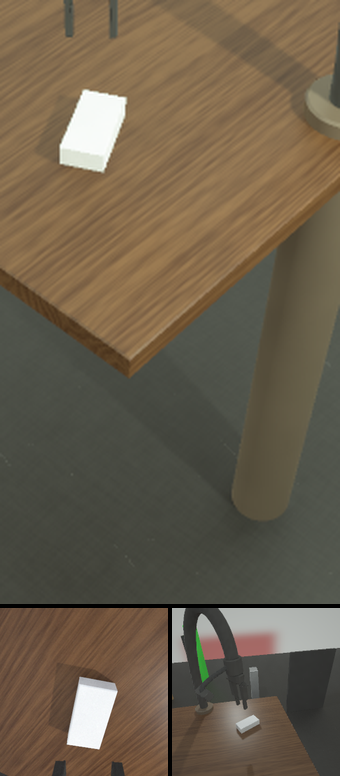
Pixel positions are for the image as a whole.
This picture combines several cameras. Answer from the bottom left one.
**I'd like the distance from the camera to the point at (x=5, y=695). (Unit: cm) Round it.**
25

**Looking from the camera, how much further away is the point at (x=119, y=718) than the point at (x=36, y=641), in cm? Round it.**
5

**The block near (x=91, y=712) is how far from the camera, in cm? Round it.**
23

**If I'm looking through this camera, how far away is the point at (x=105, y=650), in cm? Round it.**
22

